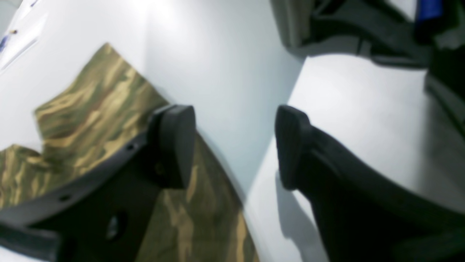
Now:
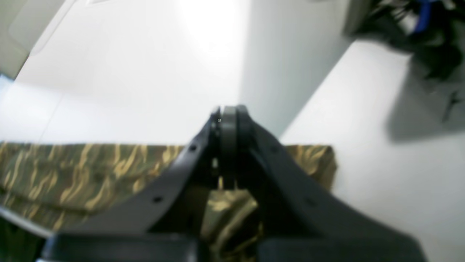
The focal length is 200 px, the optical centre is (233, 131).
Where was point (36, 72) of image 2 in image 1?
out of view
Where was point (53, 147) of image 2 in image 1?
out of view
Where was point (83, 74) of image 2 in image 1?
out of view
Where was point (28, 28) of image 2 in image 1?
out of view
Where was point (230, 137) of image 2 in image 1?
moved
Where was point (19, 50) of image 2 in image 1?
out of view
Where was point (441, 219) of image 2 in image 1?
out of view
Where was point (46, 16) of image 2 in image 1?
out of view
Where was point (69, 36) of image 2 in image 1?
out of view
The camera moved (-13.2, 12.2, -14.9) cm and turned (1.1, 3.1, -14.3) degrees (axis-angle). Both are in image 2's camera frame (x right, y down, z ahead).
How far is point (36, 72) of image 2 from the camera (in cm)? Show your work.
Match in image 1: out of view, so can't triangulate
Estimated depth ≈ 52.3 cm
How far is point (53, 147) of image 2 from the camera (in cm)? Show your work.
Match in image 1: out of view, so can't triangulate
Estimated depth ≈ 39.4 cm
